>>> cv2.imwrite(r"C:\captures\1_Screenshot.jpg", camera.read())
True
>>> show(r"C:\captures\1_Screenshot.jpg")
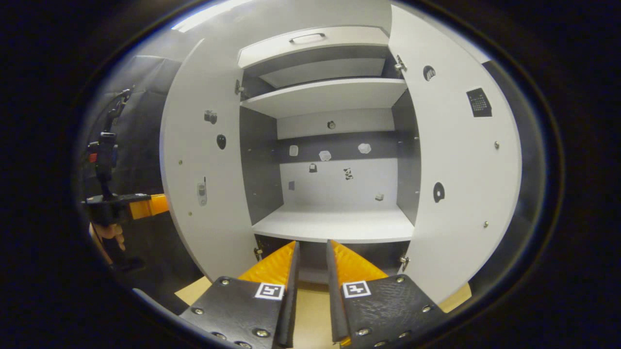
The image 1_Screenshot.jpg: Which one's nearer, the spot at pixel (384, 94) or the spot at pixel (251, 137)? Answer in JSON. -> {"result": "spot at pixel (384, 94)"}
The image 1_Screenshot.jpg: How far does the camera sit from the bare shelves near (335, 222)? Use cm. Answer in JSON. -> {"result_cm": 48.7}
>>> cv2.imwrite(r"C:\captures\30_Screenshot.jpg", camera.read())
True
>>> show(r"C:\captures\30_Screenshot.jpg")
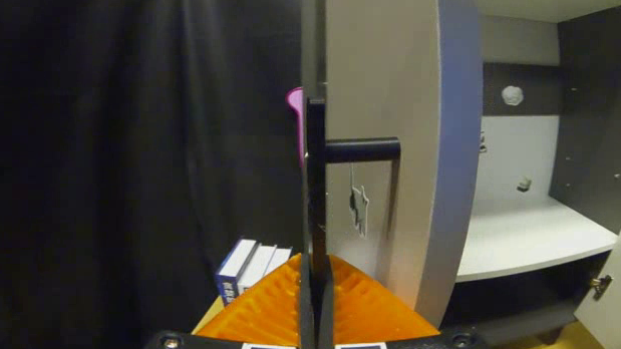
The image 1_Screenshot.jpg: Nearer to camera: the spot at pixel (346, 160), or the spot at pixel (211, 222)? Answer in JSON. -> {"result": "spot at pixel (211, 222)"}
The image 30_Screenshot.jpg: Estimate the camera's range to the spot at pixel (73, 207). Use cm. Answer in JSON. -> {"result_cm": 39.1}
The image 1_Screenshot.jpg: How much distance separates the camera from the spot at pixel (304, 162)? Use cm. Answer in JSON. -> {"result_cm": 67.2}
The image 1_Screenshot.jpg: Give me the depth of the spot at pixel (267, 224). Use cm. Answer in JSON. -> {"result_cm": 50.1}
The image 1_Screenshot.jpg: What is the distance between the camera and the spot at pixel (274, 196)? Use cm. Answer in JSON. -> {"result_cm": 64.9}
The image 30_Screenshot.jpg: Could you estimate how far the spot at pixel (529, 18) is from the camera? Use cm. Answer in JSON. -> {"result_cm": 42.4}
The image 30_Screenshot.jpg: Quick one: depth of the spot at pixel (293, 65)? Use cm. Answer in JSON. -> {"result_cm": 56.4}
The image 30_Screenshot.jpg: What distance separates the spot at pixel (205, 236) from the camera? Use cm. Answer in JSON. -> {"result_cm": 71.6}
